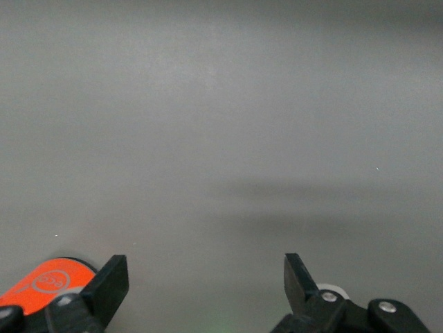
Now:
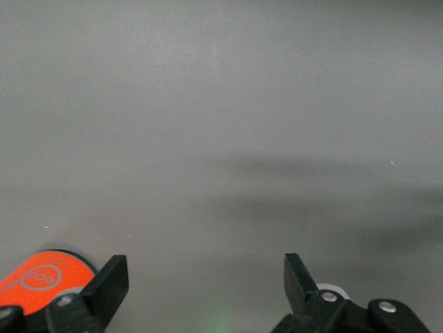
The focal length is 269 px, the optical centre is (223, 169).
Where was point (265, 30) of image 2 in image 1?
[255, 52]
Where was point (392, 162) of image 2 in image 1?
[378, 168]
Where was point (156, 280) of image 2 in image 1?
[159, 286]
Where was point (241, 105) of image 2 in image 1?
[235, 119]
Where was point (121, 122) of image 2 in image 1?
[127, 136]
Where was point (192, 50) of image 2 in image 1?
[190, 71]
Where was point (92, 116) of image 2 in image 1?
[101, 131]
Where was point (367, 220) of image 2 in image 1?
[358, 224]
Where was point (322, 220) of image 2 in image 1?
[315, 225]
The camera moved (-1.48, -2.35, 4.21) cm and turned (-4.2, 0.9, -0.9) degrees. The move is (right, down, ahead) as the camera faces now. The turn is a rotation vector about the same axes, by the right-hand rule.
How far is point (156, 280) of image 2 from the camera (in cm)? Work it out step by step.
Same point in image 1: (159, 286)
Lens distortion: small
With the camera's turn undone = (159, 286) rotated by (4.2, -0.9, 0.9) degrees = (155, 263)
Parallax in y = 263 − 280 = -17 px
Pixels from centre = 263 − 169 = 94 px
Depth = (focal length × move down − pixels from centre × move ahead) / parallax = (269 × (-2.35) − 94 × 4.21) / (-17) = (-632.15 − 395.74) / (-17) = -1027.89 / (-17) = 60.5 cm
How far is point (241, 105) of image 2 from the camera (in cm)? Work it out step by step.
Same point in image 1: (235, 119)
Lens distortion: small
With the camera's turn undone = (235, 119) rotated by (4.2, -0.9, 0.9) degrees = (232, 98)
Parallax in x = 232 − 241 = -9 px, too small to triangulate
Depth by eye ≈ 49.0 cm
